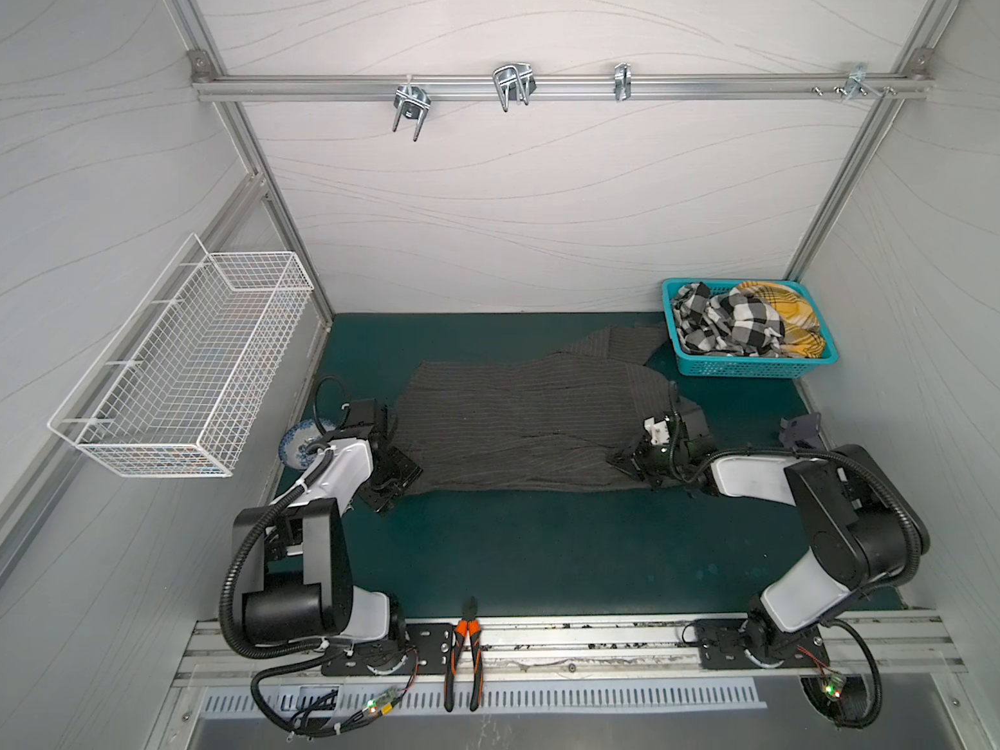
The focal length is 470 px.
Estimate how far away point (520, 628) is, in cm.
78.2
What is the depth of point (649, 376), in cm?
109.2
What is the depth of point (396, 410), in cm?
103.7
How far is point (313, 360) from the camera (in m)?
1.209
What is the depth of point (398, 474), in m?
0.807
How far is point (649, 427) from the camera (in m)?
0.936
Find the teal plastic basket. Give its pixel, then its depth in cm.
(695, 364), 105.7 cm
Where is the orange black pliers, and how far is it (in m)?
(469, 627), 0.763 m
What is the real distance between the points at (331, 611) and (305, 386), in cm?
83.5
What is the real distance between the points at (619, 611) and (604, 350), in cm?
57.5
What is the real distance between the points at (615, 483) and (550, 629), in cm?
28.2
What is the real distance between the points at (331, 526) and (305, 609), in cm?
7.3
